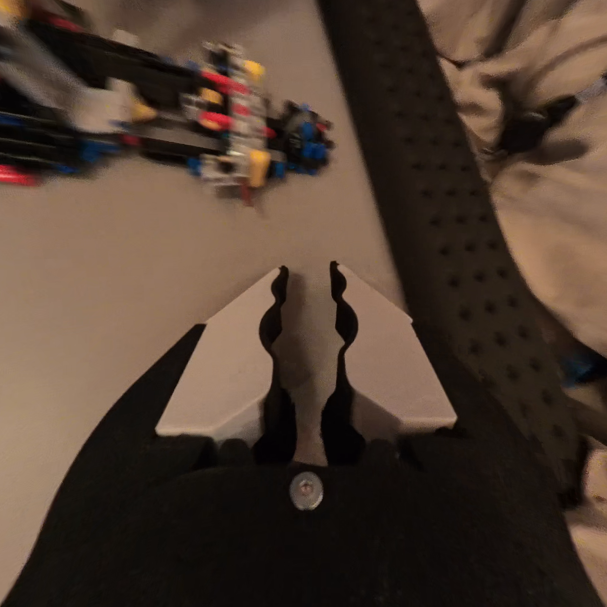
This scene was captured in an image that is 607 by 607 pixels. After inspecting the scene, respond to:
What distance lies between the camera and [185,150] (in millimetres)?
155

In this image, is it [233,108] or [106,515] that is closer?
[106,515]

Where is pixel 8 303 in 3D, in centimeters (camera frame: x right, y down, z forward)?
(-12.8, 0.0, 12.8)

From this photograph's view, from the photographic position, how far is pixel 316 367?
163 millimetres

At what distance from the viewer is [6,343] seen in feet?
0.41

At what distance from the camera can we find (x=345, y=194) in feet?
0.64

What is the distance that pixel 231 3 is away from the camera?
0.20 meters

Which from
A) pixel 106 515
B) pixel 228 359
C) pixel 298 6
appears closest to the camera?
pixel 106 515

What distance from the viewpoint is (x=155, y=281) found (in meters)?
0.15

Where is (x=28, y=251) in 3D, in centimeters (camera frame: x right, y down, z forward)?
(-12.6, -2.4, 13.4)

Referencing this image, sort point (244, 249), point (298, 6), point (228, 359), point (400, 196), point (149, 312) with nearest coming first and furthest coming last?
point (228, 359) → point (149, 312) → point (244, 249) → point (400, 196) → point (298, 6)

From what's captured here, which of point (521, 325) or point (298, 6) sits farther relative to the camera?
point (298, 6)

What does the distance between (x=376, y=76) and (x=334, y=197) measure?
101 mm

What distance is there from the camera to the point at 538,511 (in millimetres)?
51

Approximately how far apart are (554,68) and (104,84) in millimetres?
326

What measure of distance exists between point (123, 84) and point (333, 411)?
197 mm

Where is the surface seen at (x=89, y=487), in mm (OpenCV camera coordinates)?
(-40, 35, 56)

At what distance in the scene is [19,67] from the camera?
0.11 m

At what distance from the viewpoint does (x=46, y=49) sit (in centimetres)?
11.9

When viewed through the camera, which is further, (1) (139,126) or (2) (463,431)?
(1) (139,126)

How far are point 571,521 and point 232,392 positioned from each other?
20.2cm

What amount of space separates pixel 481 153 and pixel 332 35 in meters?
0.18

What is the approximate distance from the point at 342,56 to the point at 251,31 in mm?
69
